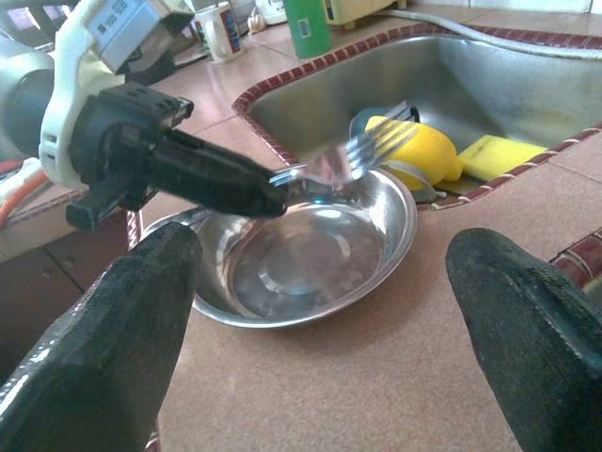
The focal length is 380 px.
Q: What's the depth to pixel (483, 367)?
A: It's 8.2cm away.
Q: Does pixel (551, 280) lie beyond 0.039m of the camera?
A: Yes.
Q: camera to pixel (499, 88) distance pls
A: Roughly 48.3cm.
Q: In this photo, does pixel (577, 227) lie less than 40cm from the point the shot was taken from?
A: Yes.
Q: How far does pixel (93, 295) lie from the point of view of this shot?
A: Estimated at 6.5cm.
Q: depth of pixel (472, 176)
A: About 49.1cm.
